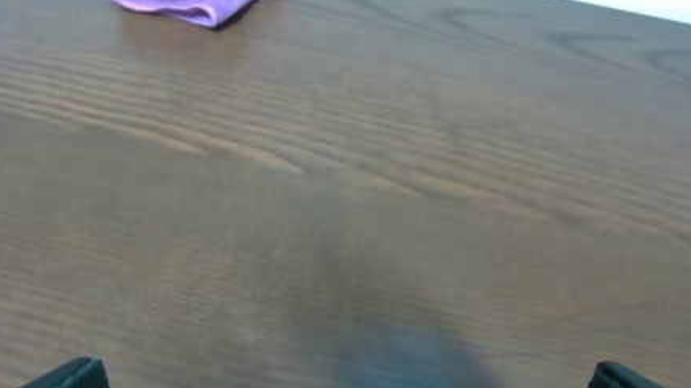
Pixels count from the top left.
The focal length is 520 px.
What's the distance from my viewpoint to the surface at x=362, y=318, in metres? 0.255 m
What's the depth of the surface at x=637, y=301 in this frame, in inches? 11.3 in
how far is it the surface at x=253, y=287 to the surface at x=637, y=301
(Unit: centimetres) 21.2 cm
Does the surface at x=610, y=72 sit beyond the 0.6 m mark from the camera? No
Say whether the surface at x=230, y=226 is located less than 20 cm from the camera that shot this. No
